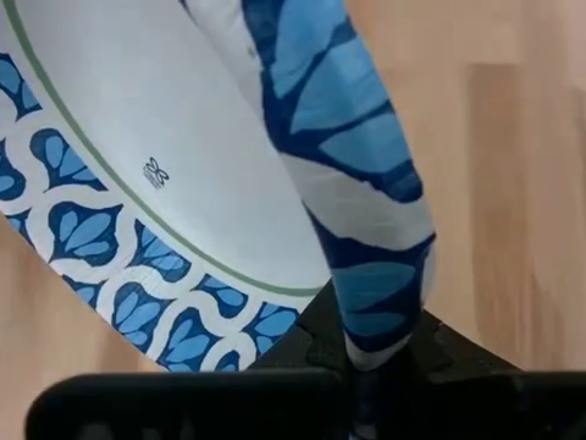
**If I'm looking through this camera, how far away is the spot at pixel (89, 364)? Roughly is fine.**
About 0.32 m.

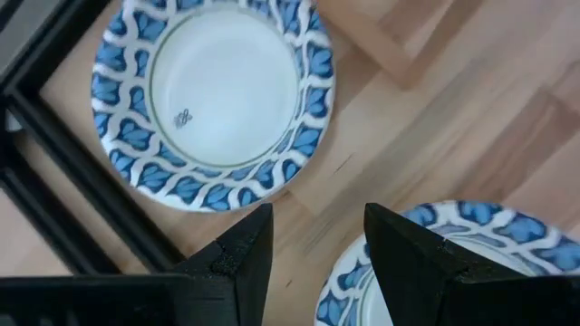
**If I'm looking through this camera, how far away is the spot at pixel (26, 103)? Roughly is fine.**
About 0.26 m.

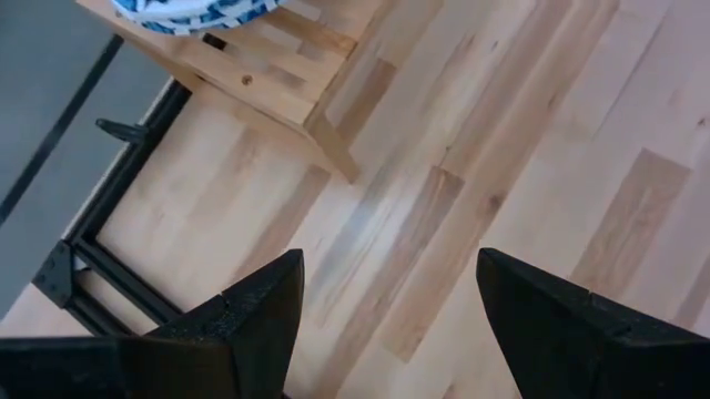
**If I'm looking through this camera, how far away is the spot at pixel (266, 140)? Roughly is fine.**
About 0.43 m.

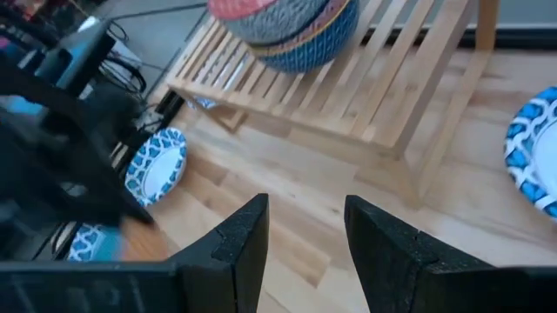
**If I'm looking through this camera, how far away is the spot at pixel (307, 239)? Roughly is fine.**
About 0.41 m.

